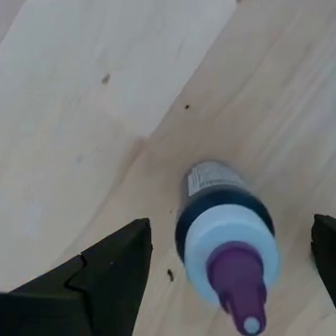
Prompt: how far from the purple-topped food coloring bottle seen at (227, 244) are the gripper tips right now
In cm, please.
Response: 2.7 cm in a straight line.

